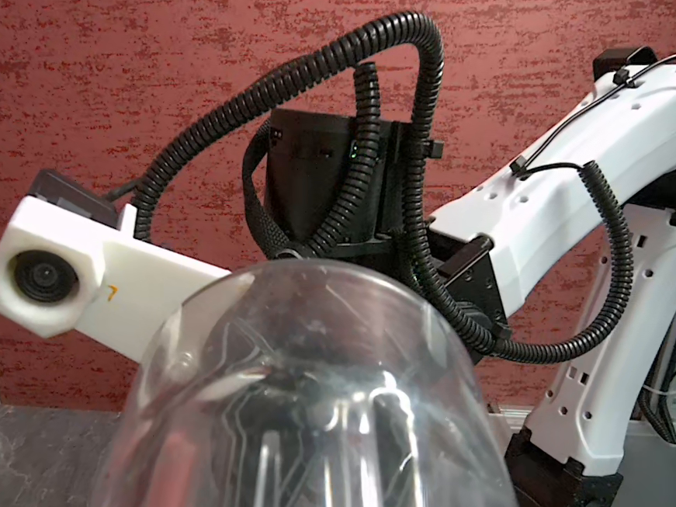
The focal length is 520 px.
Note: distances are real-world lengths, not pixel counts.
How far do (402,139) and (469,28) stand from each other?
478mm

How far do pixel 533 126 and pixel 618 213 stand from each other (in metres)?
0.393

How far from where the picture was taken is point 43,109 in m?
0.684

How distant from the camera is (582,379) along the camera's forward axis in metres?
0.425

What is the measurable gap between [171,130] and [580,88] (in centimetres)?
51.2

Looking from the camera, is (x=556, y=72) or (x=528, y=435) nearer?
(x=528, y=435)

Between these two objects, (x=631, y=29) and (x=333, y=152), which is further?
(x=631, y=29)

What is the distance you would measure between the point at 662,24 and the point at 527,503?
1.783 feet

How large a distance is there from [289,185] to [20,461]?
60.2cm

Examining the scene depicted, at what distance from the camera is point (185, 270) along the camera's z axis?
177mm

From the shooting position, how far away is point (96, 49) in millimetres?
667

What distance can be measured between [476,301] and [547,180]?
8.9cm

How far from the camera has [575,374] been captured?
434 millimetres

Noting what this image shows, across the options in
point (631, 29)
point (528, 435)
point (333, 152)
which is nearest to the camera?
point (333, 152)

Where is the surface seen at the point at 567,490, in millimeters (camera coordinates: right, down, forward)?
(176, 173, 407)

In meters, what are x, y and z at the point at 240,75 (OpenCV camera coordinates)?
(-0.127, -0.206, 0.679)

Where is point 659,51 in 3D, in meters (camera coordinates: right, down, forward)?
(0.369, -0.214, 0.684)

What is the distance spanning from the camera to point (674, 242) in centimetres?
39.6

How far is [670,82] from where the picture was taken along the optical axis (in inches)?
14.12

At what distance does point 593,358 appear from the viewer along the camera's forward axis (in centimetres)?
42.2

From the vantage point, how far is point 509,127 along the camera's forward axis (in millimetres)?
702

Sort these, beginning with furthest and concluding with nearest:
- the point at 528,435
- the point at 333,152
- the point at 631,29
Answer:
the point at 631,29, the point at 528,435, the point at 333,152
